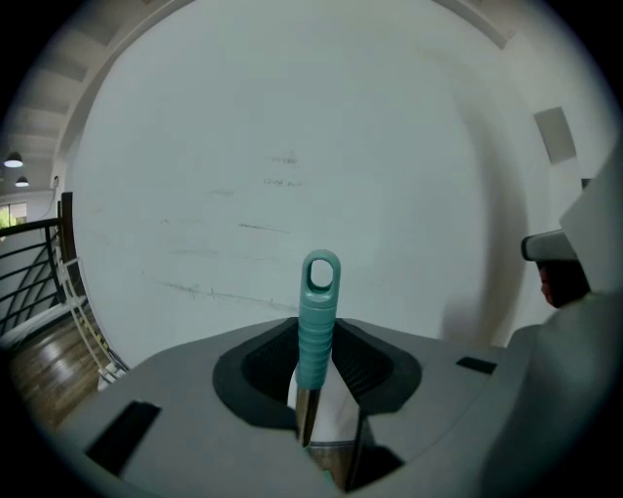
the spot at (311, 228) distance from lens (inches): 7.2
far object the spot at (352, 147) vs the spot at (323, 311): spot at (352, 147)
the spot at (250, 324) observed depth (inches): 8.3
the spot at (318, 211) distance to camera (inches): 7.0
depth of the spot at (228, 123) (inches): 6.0
